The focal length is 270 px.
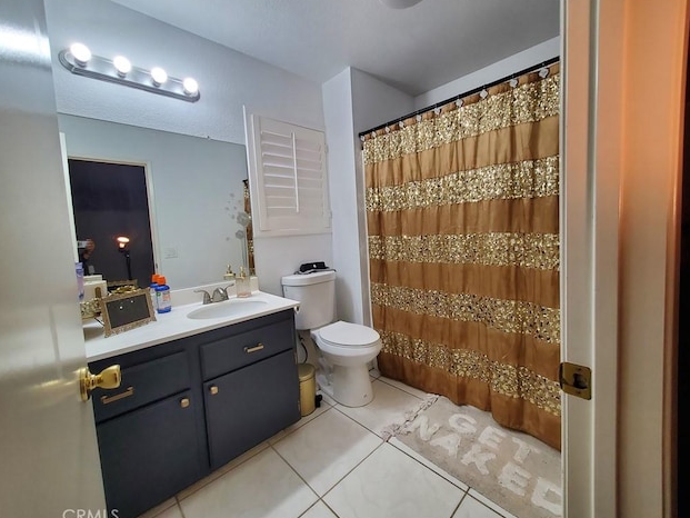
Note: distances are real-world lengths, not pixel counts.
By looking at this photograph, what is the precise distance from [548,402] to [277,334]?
1.53 metres

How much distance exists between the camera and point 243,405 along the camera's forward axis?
1.44 m

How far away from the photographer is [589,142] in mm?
438

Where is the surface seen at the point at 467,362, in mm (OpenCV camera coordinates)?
(802, 683, 1809)

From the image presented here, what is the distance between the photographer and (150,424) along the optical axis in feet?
3.82

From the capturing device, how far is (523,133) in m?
1.44

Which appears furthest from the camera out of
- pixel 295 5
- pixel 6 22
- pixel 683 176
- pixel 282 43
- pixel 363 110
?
pixel 363 110

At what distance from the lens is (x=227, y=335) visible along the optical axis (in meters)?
1.37

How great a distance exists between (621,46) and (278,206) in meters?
1.93

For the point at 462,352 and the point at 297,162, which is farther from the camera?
the point at 297,162

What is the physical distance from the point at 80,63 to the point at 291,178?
1.26 m

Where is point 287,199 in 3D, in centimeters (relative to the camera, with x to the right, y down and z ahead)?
(-46, -47, 214)

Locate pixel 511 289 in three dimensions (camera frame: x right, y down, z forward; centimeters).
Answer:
(94, 17, 156)

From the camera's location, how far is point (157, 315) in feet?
4.87

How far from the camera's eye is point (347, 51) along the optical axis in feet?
6.28

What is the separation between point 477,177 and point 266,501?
6.62ft

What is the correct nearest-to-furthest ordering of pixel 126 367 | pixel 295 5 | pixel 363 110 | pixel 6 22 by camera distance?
1. pixel 6 22
2. pixel 126 367
3. pixel 295 5
4. pixel 363 110

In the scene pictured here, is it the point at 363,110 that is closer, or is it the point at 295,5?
the point at 295,5

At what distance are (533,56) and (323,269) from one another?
220 centimetres

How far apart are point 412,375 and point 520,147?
166cm

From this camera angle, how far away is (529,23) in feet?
5.70

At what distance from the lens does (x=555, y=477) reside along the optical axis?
1319mm

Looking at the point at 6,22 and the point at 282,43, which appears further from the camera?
the point at 282,43
